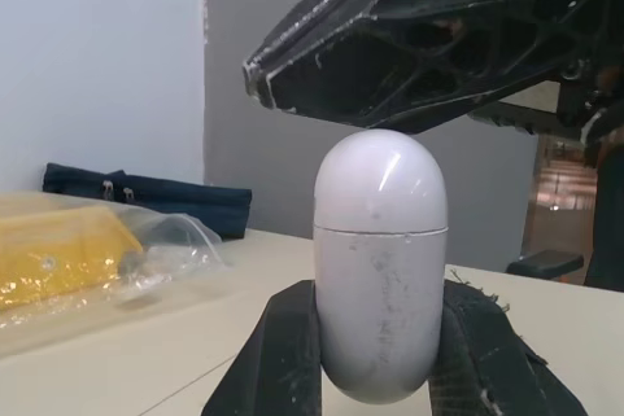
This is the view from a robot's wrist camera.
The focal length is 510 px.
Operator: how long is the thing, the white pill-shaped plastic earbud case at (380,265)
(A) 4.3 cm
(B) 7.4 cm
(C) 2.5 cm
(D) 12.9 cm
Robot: A
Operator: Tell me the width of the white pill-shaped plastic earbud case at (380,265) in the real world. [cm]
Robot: 2.0 cm.
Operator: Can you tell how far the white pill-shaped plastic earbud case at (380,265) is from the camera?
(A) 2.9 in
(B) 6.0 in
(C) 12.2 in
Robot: A
